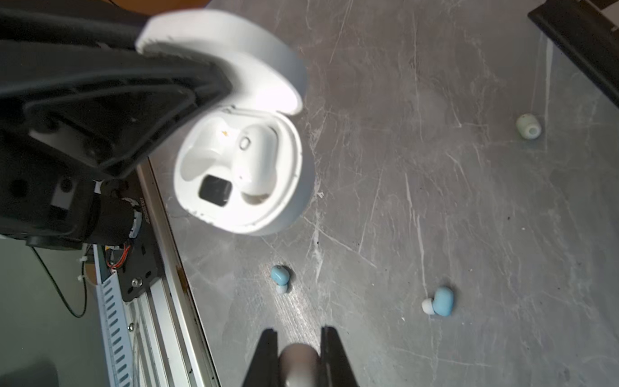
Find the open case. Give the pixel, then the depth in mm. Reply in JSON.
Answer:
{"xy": [289, 208], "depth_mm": 93}

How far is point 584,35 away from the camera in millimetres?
245

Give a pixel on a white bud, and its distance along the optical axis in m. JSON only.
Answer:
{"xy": [299, 376], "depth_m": 0.087}

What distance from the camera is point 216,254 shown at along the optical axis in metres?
0.376

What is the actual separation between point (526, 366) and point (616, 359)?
0.054 metres

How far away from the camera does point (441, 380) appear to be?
260mm

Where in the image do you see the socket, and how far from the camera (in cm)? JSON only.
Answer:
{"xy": [205, 156], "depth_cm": 10.8}

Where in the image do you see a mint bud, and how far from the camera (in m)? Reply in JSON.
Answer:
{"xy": [528, 125], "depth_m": 0.257}

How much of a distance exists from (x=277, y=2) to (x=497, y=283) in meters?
0.428

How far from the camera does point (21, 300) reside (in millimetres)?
511

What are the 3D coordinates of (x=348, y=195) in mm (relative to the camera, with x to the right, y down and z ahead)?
(41, 0, 325)

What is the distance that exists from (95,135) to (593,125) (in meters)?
0.350

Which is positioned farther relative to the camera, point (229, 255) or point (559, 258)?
point (229, 255)

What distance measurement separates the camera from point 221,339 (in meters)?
0.347

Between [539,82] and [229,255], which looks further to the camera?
[229,255]

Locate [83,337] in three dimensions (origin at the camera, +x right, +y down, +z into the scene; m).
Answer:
(-0.319, 0.188, 0.433)

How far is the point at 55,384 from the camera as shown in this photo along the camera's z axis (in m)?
0.434

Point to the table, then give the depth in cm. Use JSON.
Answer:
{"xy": [534, 282], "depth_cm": 24.9}

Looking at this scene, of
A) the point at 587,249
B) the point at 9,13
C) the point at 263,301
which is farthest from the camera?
the point at 263,301

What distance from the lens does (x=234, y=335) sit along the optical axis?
343 mm

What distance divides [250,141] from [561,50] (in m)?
0.324

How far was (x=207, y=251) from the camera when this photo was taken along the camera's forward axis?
38.2 centimetres
